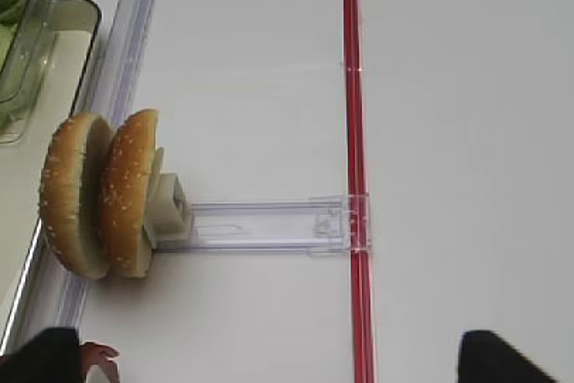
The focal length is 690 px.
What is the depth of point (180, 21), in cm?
52.3
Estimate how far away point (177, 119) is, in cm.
46.5
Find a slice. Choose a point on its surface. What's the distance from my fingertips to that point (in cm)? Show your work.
Where the fingertips would meet: pixel (270, 382), depth ≈ 11.9 cm
Slice: pixel (77, 153), depth ≈ 33.7 cm
Ahead = object depth - fingertip depth = 33.7 - 11.9 = 21.8 cm
Right of the fingertips ≈ -9.4 cm
Down from the fingertips ≈ -5.2 cm
Straight-line distance = √(ahead² + right² + down²) = √(21.8² + (-9.4)² + (-5.2)²) = 24.3 cm
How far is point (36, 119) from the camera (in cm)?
47.5
